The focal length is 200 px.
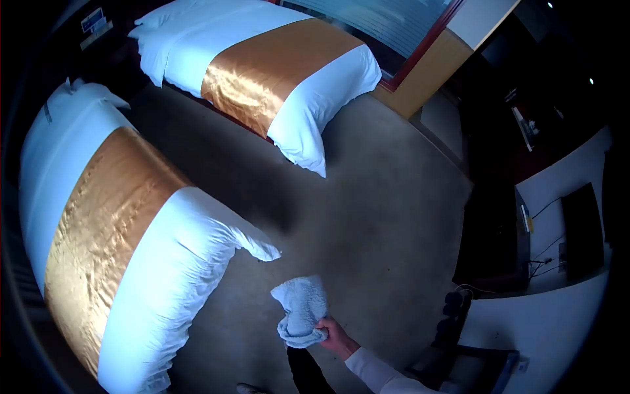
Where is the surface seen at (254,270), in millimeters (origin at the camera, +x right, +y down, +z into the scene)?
(-287, 380, 975)

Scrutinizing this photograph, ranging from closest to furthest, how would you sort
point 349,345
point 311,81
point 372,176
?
point 349,345 < point 311,81 < point 372,176

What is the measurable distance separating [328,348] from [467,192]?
2.264m

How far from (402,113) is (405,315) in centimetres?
175.8

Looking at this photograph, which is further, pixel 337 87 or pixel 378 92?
pixel 378 92

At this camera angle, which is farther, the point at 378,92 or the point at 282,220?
the point at 378,92

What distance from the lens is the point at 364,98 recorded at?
5.204 feet

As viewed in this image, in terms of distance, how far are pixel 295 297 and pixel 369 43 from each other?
8.462 ft

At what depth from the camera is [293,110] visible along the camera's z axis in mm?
807

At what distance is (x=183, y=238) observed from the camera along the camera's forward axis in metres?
0.483

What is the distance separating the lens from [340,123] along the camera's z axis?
1.405m

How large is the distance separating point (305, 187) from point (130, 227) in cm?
95.0

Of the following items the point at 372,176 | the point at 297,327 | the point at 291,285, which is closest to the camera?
the point at 297,327

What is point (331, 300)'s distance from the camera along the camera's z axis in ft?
3.379

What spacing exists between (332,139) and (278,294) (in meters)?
1.096

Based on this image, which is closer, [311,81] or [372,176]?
[311,81]

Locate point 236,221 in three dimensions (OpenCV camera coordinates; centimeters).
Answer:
(-25.0, 8.3, 65.2)

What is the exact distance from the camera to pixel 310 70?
2.722 ft

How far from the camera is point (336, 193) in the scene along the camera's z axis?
1251 millimetres

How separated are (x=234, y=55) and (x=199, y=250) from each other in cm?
92.0

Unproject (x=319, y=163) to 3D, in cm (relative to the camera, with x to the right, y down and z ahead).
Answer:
(4.6, -16.7, 99.8)

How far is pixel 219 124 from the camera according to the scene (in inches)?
46.60

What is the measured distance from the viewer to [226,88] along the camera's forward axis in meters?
0.790
